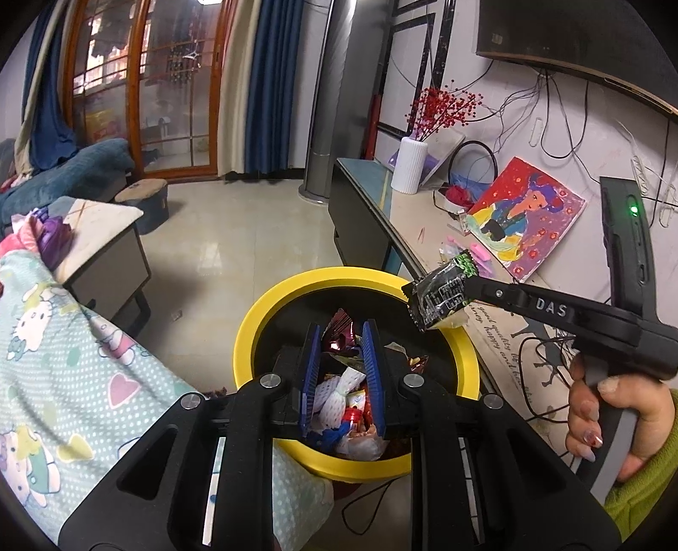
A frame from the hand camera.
In this image, the depth of the spot at column 283, row 317 is roughly 321 millimetres.
Measured from the camera, the spot at column 482, row 279 is 186 millimetres away.
The straight-line distance between the spot at column 306, row 93 and the spot at column 356, row 288 is 1816 millimetres.
Relative to the camera, the spot at column 306, row 93 sits at a depth of 1562 millimetres.
